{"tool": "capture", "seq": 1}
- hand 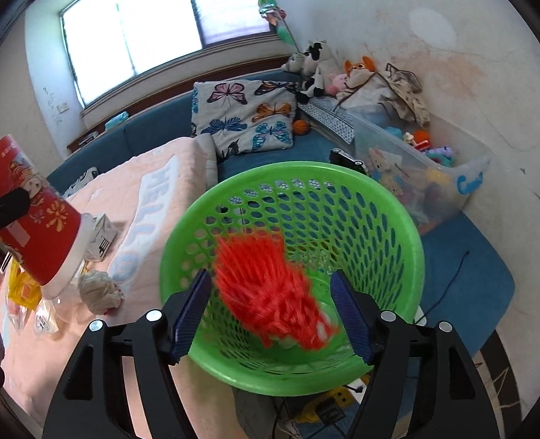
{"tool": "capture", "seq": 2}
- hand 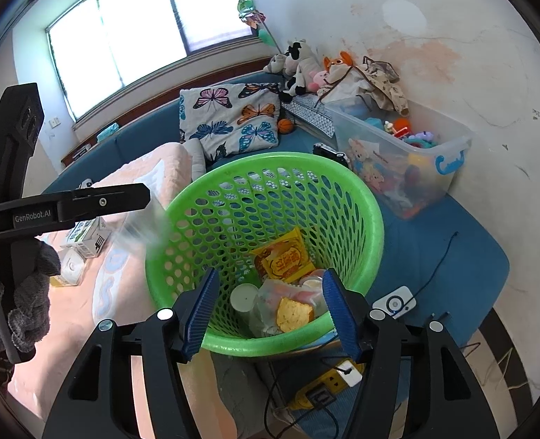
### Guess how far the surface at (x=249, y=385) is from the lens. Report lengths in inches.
11.5 inches

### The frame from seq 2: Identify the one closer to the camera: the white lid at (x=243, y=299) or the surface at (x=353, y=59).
the white lid at (x=243, y=299)

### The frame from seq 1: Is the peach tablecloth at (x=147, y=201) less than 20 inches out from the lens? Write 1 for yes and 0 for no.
1

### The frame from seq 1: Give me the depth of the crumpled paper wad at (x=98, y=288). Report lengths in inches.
6.4 inches

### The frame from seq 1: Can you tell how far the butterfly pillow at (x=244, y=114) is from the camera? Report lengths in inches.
40.9 inches

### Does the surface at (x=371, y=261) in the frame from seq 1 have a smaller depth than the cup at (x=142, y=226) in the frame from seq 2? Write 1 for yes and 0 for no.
0

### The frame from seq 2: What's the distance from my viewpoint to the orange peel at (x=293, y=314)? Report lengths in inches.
11.2 inches

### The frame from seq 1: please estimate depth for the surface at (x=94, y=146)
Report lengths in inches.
40.2 inches

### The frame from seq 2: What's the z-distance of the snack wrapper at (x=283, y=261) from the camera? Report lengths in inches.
13.5 inches

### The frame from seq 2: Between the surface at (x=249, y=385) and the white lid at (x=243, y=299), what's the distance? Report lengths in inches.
6.5 inches

